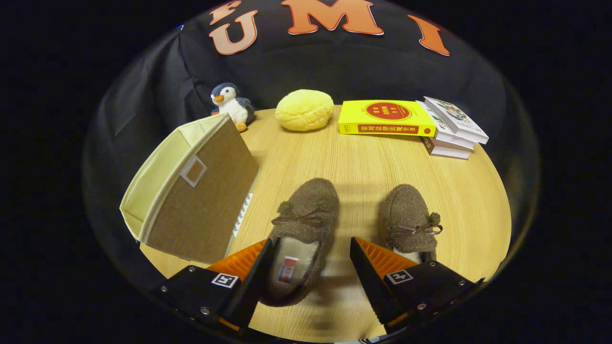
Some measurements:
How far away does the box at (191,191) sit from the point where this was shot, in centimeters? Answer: 16.7 centimeters.
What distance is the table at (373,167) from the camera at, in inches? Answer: 12.8 inches.
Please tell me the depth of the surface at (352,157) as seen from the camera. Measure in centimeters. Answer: 35.4 centimeters.
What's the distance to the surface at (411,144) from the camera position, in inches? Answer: 13.8 inches.
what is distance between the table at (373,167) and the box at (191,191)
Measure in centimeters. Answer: 34.0 centimeters.
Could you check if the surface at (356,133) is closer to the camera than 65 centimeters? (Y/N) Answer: Y.
